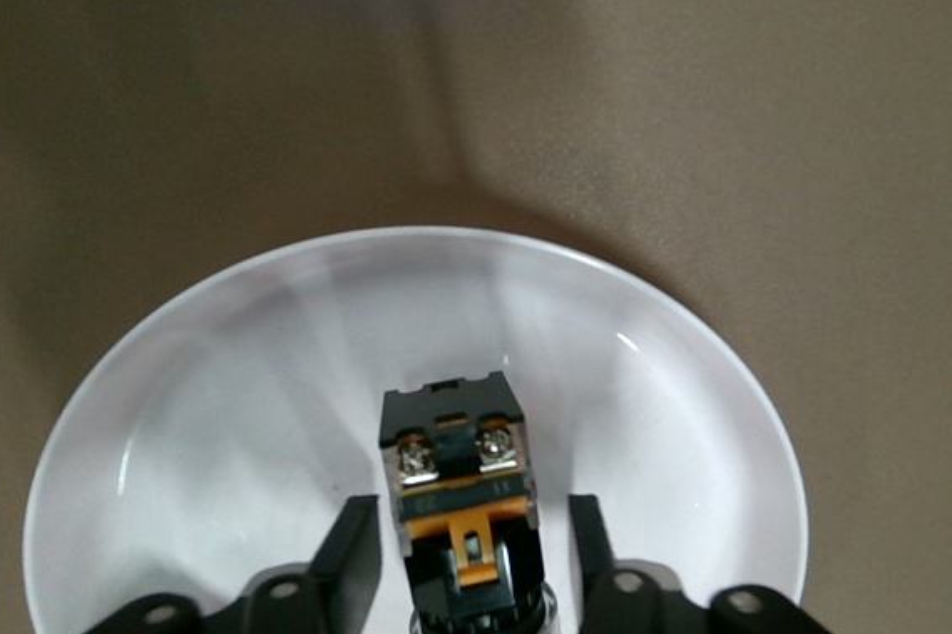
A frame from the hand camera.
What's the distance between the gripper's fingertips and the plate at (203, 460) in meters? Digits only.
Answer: 0.068
